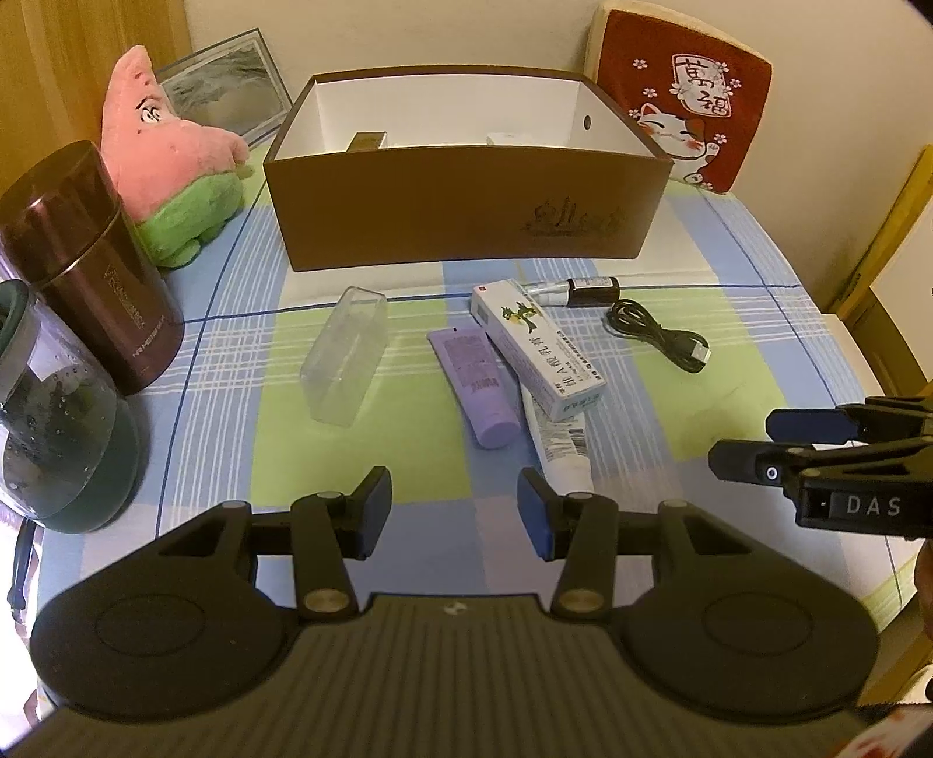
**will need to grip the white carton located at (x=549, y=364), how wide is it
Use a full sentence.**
Edge to edge, the white carton located at (x=549, y=364) spans 4.5 centimetres.

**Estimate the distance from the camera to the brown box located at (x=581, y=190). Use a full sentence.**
From the lens, the brown box located at (x=581, y=190) is about 33.4 centimetres away.

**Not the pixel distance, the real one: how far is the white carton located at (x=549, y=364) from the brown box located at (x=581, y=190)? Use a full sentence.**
In the real scene, the white carton located at (x=549, y=364) and the brown box located at (x=581, y=190) are separated by 16.2 centimetres, point to point.

